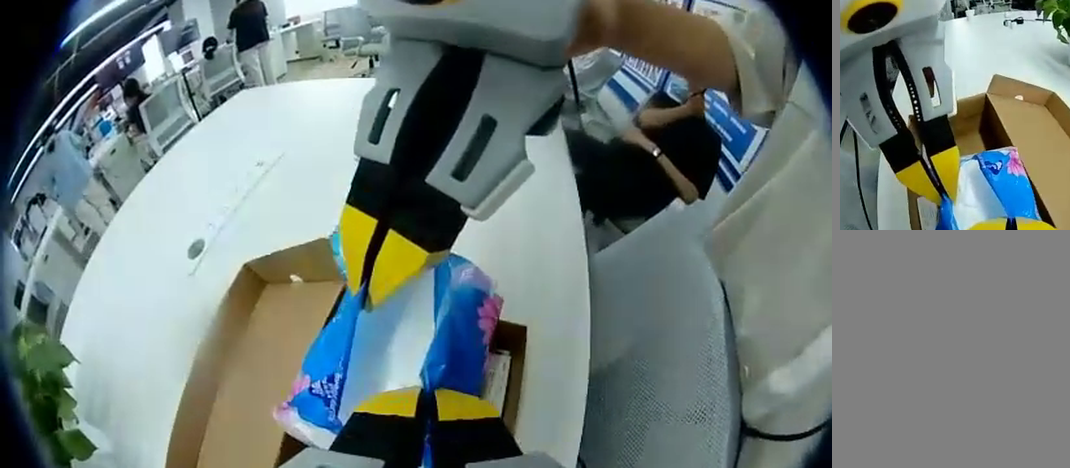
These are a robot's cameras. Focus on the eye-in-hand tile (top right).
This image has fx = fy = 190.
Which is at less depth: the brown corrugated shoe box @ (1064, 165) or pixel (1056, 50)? brown corrugated shoe box @ (1064, 165)
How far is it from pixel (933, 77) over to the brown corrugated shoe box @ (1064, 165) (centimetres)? 23.0
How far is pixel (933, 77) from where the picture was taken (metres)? 0.125
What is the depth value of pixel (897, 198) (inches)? 12.5
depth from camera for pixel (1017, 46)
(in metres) 0.729
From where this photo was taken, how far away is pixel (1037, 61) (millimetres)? 596
